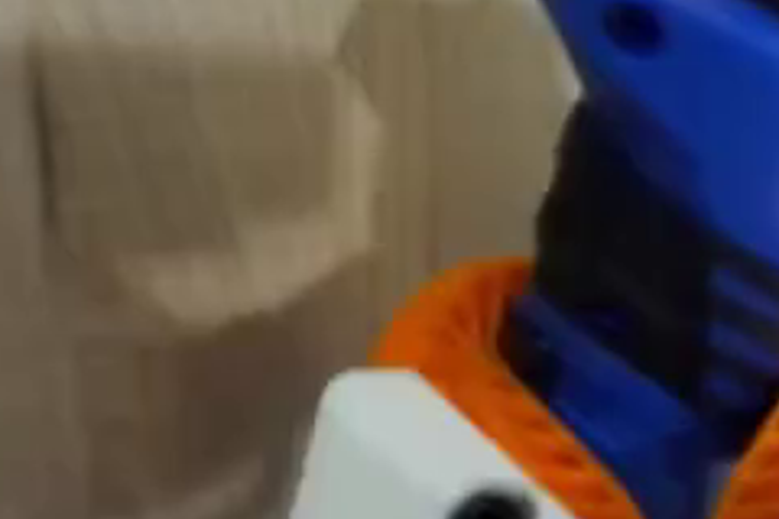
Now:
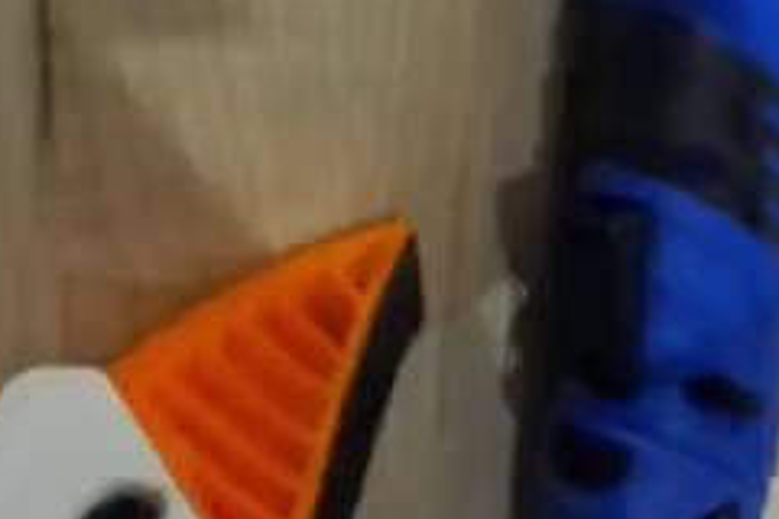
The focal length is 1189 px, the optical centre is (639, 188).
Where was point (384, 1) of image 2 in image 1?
[338, 79]
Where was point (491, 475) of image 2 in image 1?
hidden
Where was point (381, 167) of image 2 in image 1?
[354, 226]
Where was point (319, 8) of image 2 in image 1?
[281, 90]
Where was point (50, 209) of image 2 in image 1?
[63, 285]
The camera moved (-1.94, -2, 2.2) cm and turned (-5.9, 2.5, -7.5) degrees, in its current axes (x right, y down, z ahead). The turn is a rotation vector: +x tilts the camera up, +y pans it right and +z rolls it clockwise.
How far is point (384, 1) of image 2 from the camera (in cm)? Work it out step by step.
Match in image 1: (338, 79)
Lens distortion: small
Without the rotation = (338, 79) rotated by (5.9, -2.5, 7.5) degrees = (302, -91)
Parallax in y = -91 - 1 = -92 px
Pixels from centre = -91 - 188 = -279 px
Depth = (focal length * move down - pixels from centre * move ahead) / parallax = (1189 * (-2) - (-279) * 2.2) / (-92) = (-2378 - (-613.8)) / (-92) = -1764.2 / (-92) = 19.2 cm
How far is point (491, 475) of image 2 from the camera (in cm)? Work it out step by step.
Match in image 1: hidden, so can't triangulate
Depth by eye ~ 24.2 cm
